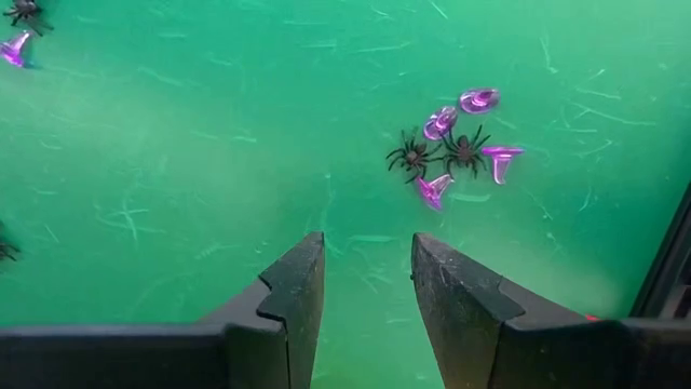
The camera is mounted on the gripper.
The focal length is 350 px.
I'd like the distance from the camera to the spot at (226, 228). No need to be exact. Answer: 9 inches
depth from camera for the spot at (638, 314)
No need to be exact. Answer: 8 inches
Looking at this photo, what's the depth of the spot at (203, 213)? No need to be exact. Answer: 9 inches
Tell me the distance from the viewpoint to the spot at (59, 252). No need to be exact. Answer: 9 inches
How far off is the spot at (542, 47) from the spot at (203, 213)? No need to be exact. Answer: 9 inches
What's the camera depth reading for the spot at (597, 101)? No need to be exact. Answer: 8 inches
